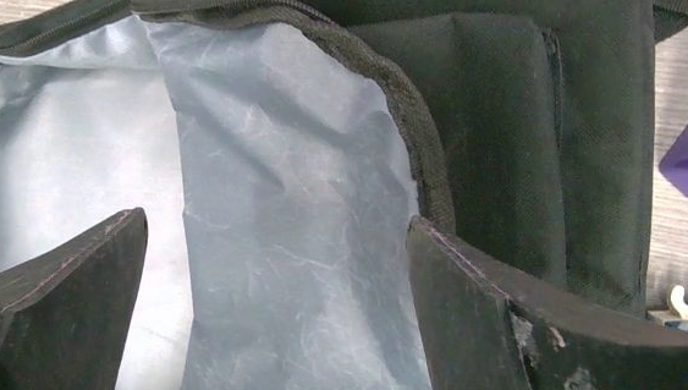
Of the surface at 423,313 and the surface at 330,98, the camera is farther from the surface at 330,98.
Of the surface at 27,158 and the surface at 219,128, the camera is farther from the surface at 27,158.
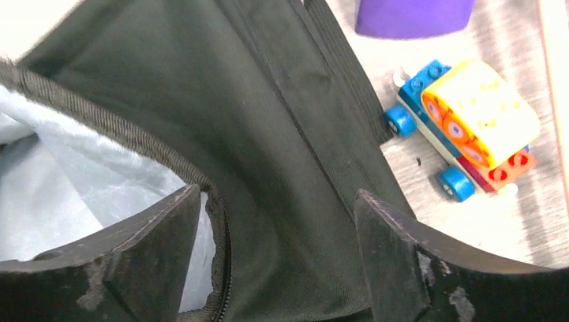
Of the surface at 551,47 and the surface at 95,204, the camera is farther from the surface at 95,204.
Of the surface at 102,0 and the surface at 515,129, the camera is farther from the surface at 102,0.
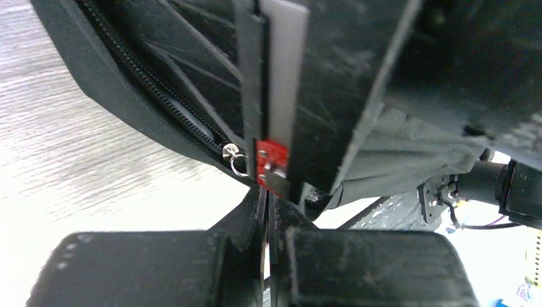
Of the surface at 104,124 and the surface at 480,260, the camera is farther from the surface at 480,260.
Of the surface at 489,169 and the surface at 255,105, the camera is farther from the surface at 489,169.
